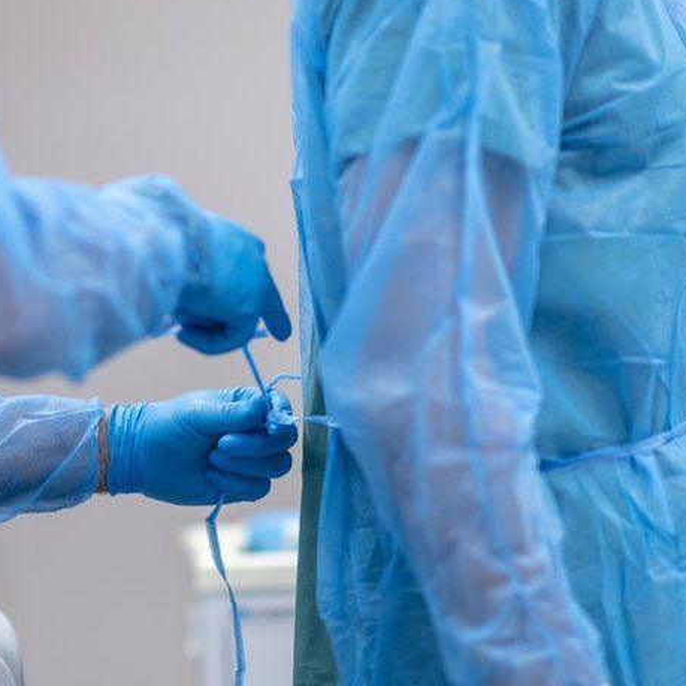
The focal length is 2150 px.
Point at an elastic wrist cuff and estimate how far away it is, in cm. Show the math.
Location: (121, 450)
Edges: (117, 495), (123, 405)
Size in pixels = √((123 − 117)² + (495 − 405)²) = 90 px
Actual size ≈ 6.3 cm
Depth = focal length × actual size ÷ size in pixels = 2150 × 6.3 ÷ 90 = 150.5 cm
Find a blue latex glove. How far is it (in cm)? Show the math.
Location: (199, 447)
Edges: (109, 455), (296, 438)
Size in pixels = √((296 − 109)² + (455 − 438)²) = 188 px
Actual size ≈ 13.0 cm
Depth = focal length × actual size ÷ size in pixels = 2150 × 13.0 ÷ 188 = 148.7 cm
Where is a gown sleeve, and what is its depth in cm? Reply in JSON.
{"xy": [26, 456], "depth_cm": 148.4}
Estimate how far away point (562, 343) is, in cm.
120.9
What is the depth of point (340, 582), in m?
1.255
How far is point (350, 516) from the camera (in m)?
1.253
